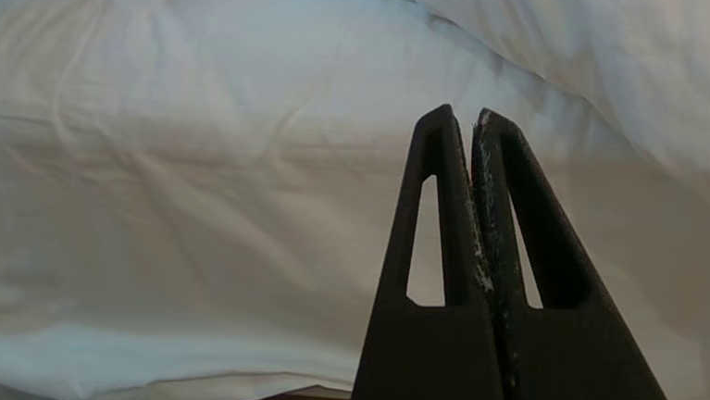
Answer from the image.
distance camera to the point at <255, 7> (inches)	17
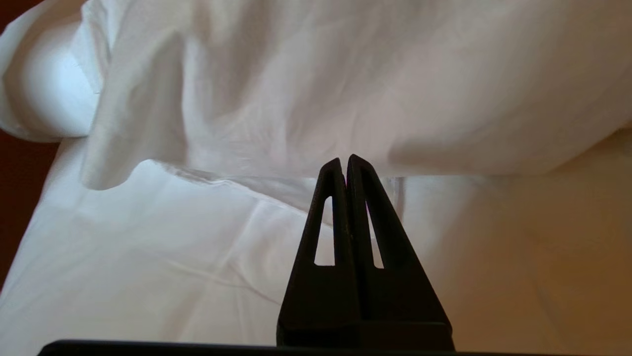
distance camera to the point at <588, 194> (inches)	6
